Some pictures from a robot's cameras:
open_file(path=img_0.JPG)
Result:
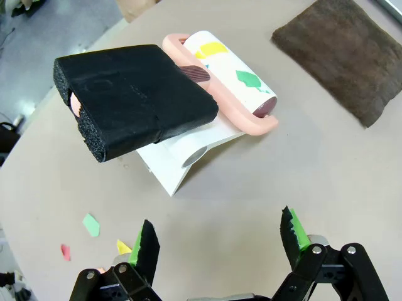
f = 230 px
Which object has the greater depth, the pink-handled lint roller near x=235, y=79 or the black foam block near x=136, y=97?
the pink-handled lint roller
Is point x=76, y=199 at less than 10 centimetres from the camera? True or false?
false
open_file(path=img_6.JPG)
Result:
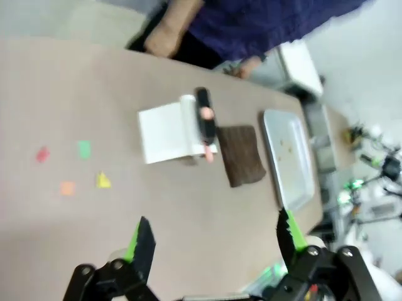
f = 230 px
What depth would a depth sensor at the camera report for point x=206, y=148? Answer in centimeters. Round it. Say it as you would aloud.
forty-two centimetres
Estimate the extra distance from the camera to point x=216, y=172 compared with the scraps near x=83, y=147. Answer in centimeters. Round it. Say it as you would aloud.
twenty-one centimetres
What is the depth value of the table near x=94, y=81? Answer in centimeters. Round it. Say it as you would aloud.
thirty-seven centimetres
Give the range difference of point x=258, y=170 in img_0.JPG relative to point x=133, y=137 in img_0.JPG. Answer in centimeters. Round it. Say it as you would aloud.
thirteen centimetres
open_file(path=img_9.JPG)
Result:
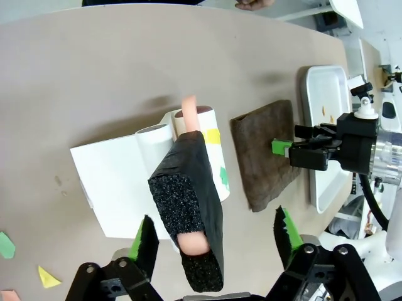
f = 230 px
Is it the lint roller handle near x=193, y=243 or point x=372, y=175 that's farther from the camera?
point x=372, y=175
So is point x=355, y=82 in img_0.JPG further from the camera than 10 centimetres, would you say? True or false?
true
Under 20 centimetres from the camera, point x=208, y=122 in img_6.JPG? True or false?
false
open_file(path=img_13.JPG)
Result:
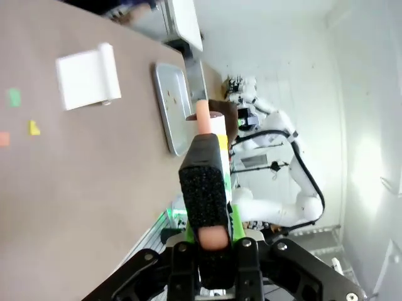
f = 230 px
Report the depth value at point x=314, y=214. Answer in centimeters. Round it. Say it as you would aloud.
ninety-five centimetres
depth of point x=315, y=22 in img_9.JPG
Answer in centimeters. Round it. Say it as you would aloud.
two hundred fifty-eight centimetres
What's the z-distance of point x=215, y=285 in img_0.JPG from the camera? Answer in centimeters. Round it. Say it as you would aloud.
twenty-three centimetres
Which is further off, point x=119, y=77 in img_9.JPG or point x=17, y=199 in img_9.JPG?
point x=119, y=77 in img_9.JPG
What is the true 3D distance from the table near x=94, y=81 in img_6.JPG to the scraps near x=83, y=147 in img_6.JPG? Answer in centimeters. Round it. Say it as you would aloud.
thirteen centimetres
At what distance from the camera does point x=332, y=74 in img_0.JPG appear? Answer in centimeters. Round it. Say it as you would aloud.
twenty-two centimetres
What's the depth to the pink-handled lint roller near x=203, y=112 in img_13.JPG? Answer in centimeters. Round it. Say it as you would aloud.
sixteen centimetres
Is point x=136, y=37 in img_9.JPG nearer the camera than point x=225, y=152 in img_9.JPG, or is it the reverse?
point x=136, y=37 in img_9.JPG
